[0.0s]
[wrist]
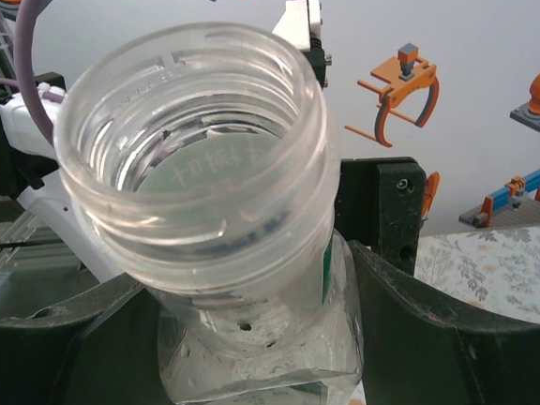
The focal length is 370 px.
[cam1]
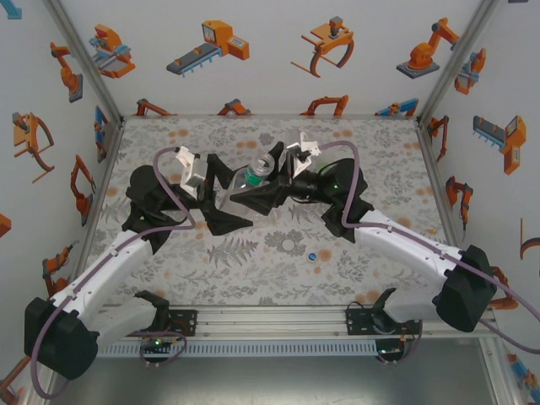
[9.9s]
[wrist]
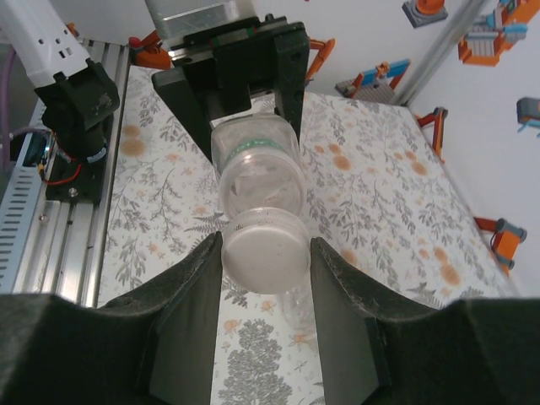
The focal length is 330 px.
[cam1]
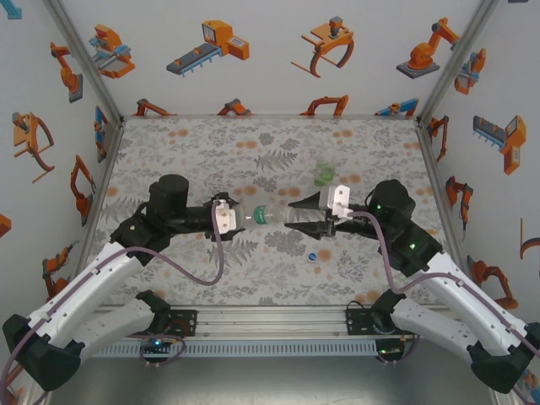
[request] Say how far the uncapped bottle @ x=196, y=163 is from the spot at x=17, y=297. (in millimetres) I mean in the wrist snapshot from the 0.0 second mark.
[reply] 811mm
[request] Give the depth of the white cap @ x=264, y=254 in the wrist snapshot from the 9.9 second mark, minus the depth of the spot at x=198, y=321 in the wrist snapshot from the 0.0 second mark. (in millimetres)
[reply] 38mm
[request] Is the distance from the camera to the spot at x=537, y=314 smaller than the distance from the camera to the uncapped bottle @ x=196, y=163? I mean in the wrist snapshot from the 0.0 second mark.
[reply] no
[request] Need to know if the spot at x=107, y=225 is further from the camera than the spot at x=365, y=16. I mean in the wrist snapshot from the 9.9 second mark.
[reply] no
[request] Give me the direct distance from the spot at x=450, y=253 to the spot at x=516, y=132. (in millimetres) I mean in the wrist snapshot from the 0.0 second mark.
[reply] 264mm
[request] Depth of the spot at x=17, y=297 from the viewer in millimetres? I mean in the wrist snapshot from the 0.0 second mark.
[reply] 734mm
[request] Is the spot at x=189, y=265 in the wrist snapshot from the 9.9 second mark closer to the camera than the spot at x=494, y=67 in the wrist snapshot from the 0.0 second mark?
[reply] yes
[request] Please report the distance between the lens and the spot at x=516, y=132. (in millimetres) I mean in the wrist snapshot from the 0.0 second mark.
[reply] 694mm
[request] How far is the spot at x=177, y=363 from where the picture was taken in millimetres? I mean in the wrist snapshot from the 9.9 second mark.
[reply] 73mm
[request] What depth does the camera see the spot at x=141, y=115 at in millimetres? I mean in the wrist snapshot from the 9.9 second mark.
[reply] 613mm
